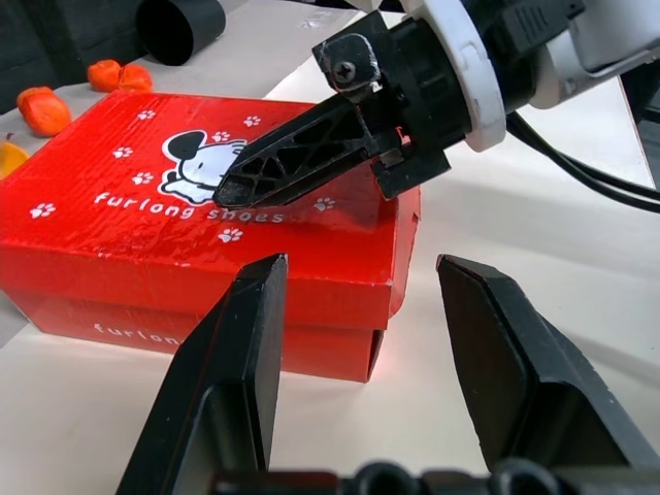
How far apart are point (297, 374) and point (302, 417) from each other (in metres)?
0.02

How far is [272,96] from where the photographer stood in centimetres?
44.6

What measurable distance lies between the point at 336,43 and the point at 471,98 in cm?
4.6

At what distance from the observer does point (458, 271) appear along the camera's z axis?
0.291 feet

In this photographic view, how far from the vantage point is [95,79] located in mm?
464

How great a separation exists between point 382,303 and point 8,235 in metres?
0.17

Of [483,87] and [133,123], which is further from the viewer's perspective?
[133,123]

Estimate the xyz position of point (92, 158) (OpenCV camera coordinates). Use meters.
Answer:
(-0.132, -0.049, 0.224)

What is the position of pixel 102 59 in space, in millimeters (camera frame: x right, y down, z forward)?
(-287, -237, 507)

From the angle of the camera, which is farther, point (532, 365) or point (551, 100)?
point (551, 100)

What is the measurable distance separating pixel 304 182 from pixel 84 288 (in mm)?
115

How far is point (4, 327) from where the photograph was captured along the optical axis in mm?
237

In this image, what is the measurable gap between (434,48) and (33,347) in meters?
0.25

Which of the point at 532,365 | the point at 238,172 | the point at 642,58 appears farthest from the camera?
the point at 238,172

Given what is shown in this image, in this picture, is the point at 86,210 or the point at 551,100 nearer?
the point at 551,100

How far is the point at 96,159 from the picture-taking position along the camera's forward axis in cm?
22.3

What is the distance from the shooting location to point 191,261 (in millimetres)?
166

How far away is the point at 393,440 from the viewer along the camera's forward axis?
0.627ft

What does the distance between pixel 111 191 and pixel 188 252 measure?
0.07 m

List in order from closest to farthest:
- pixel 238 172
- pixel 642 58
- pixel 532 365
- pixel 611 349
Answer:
1. pixel 532 365
2. pixel 642 58
3. pixel 238 172
4. pixel 611 349

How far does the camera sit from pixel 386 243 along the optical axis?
0.17m

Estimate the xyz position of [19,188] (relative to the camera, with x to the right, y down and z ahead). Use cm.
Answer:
(-15.8, -3.0, 20.4)

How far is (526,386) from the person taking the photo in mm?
62
